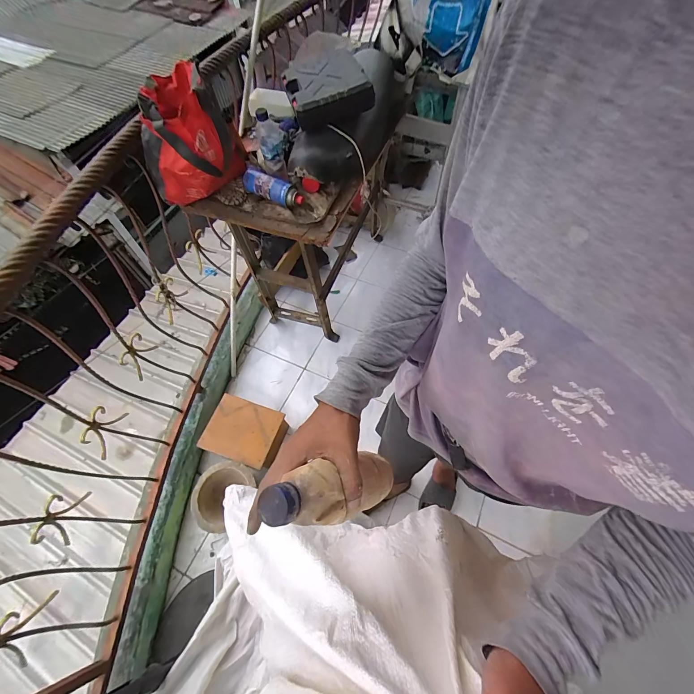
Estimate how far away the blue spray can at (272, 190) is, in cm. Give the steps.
Edge pixels: (242, 176), (303, 202)
True span ≈ 19.9 cm
Span in pixels = sqrt((303 - 242)^2 + (202 - 176)^2) = 66 px
Focal length ≈ 320 px
Distance from the camera = focal length * true span / span in pixels = 320 * 19.9 / 66 = 96.5 cm
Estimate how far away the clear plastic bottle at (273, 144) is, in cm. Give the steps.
Edge pixels: (262, 108), (275, 173)
True span ≈ 19.2 cm
Span in pixels = sqrt((275 - 262)^2 + (173 - 108)^2) = 66 px
Distance from the camera = focal length * true span / span in pixels = 320 * 19.2 / 66 = 93.1 cm
